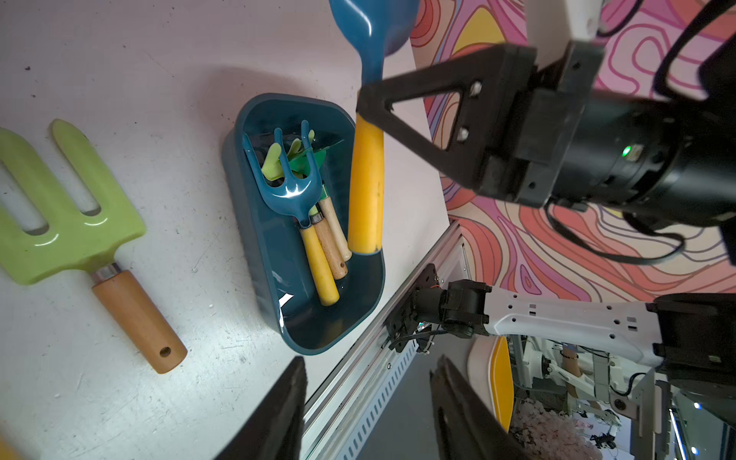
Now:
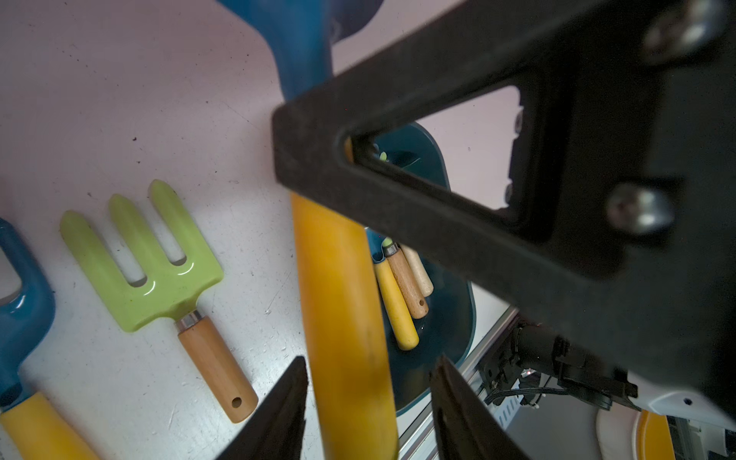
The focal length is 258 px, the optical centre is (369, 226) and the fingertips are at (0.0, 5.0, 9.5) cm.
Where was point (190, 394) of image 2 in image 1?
[104, 353]
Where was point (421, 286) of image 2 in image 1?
[342, 252]
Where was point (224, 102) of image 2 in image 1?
[146, 51]
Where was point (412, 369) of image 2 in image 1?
[333, 320]
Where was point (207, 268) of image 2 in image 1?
[126, 222]
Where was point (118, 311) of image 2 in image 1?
[9, 261]
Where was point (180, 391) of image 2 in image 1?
[91, 350]
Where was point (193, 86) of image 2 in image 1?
[107, 26]
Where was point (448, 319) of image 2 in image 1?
[362, 281]
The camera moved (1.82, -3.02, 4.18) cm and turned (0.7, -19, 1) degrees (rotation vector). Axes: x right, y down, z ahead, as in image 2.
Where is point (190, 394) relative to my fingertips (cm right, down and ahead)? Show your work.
In image 1: (104, 353)
Lens distortion: small
Corrected for the turn = (104, 353) rotated by (-0.7, 19, -1) degrees = (240, 332)
Shift in y = 332 - 394 = -62 px
Pixels from centre = 332 - 226 = 106 px
Depth = (focal length * move down - pixels from centre * move ahead) / shift = (258 * (-3.02) - 106 * 4.18) / (-62) = (-779.16 - 443.08) / (-62) = -1222.24 / (-62) = 19.7 cm
Right of the camera ≈ -13.7 cm
Down from the camera ≈ 12.1 cm
From the fingertips = (right, down, depth) - fingertips = (-13.7, 12.1, 19.7) - (0.0, 5.0, 9.5) = (-13.7, 7.1, 10.2) cm
Between the fingers? no
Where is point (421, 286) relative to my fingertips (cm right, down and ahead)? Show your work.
In image 1: (342, 252)
Lens distortion: small
Corrected for the turn = (342, 252) rotated by (-0.7, 19, -1) degrees = (429, 256)
Shift in y = 256 - 286 = -30 px
Pixels from centre = 256 - 226 = 30 px
Depth = (focal length * move down - pixels from centre * move ahead) / shift = (258 * (-3.02) - 30 * 4.18) / (-30) = (-779.16 - 125.4) / (-30) = -904.56 / (-30) = 30.2 cm
Right of the camera ≈ 6.2 cm
Down from the camera ≈ 6.7 cm
From the fingertips = (right, down, depth) - fingertips = (6.2, 6.7, 30.2) - (0.0, 5.0, 9.5) = (6.2, 1.7, 20.7) cm
Between the fingers? no
